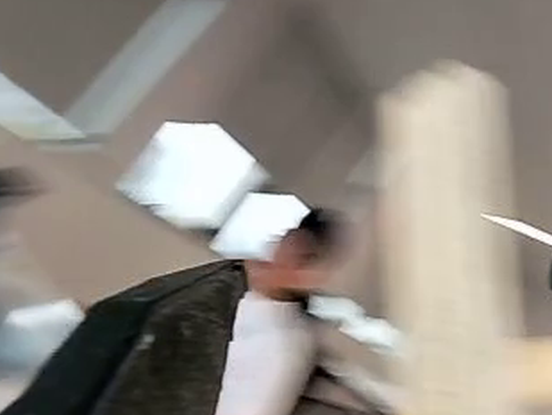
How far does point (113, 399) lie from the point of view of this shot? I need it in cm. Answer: 6
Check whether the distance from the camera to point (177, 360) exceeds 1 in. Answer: yes
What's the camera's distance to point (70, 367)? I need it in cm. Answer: 7
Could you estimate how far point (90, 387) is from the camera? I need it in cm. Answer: 6
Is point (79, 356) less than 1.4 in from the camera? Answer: no
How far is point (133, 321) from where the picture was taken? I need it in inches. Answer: 3
